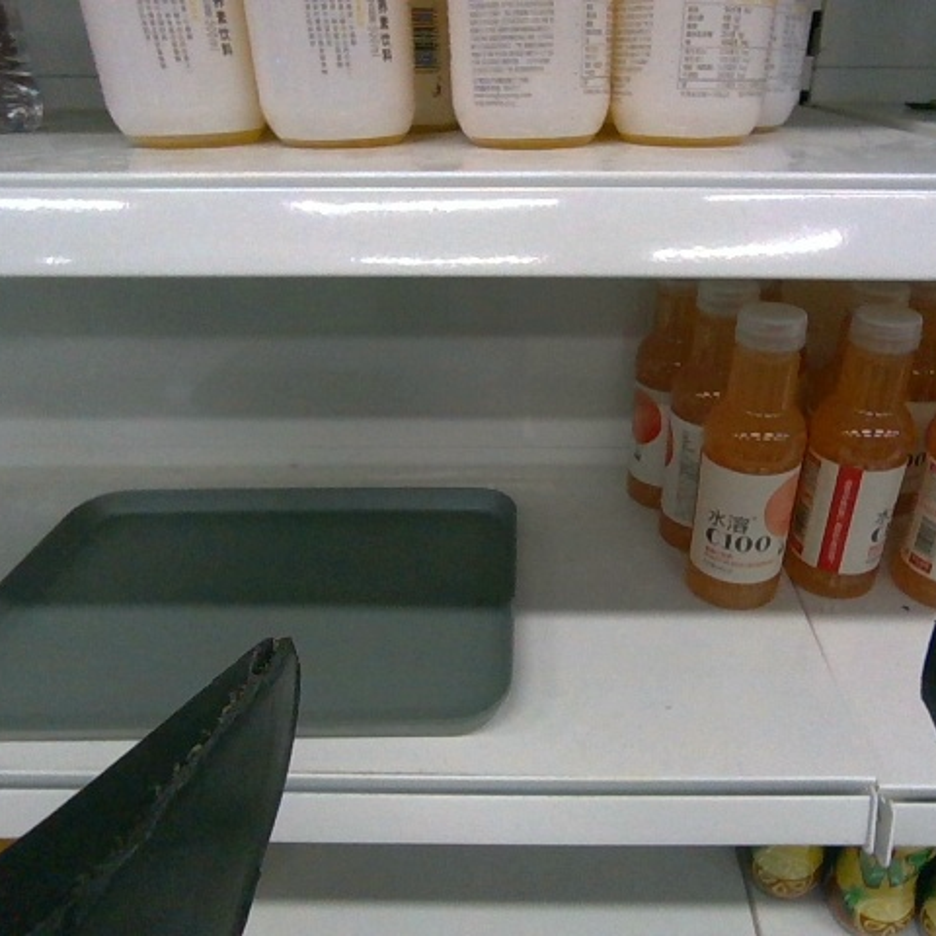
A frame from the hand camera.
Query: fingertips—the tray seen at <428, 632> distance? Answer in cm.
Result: 40.0
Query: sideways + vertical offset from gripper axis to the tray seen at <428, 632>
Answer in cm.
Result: 8.3 left, 25.5 down
